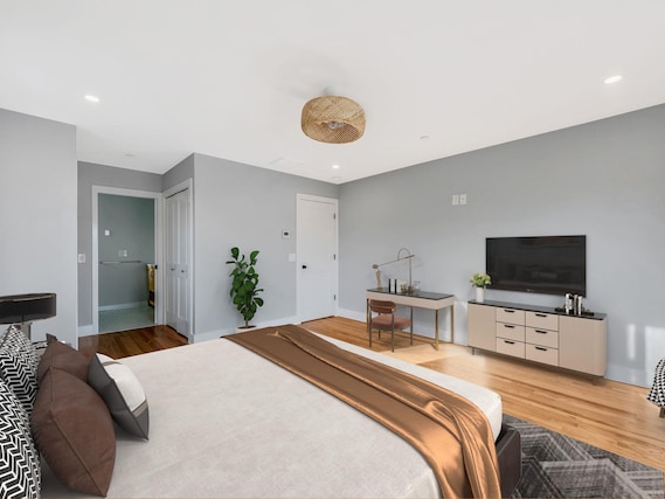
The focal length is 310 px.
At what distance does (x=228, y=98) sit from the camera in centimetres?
265

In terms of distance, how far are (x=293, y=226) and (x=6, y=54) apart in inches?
143

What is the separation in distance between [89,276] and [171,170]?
6.43ft

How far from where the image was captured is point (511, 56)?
6.75 feet

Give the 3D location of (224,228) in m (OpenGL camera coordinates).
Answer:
(-1.55, 0.30, -4.44)

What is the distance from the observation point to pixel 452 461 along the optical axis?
1.09 meters

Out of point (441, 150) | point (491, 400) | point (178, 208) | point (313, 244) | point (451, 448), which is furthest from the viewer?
point (313, 244)

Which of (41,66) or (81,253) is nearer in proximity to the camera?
(41,66)

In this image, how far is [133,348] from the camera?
3977 millimetres

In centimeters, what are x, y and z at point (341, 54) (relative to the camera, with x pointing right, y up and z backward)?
(6, 131, -206)

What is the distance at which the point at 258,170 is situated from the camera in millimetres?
4786

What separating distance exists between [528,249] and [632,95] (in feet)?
5.38

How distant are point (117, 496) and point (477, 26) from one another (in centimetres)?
266

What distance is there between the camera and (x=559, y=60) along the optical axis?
2093 mm

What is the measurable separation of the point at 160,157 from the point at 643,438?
18.6 ft

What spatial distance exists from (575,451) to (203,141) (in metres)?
4.40

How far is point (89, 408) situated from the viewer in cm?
101

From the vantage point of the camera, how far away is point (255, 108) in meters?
2.82

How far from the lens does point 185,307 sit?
4.48 metres

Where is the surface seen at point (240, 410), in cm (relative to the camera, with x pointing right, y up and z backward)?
(-41, -71, -135)

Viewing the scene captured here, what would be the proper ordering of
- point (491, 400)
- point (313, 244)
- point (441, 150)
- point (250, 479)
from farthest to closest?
1. point (313, 244)
2. point (441, 150)
3. point (491, 400)
4. point (250, 479)

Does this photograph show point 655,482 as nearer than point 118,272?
Yes
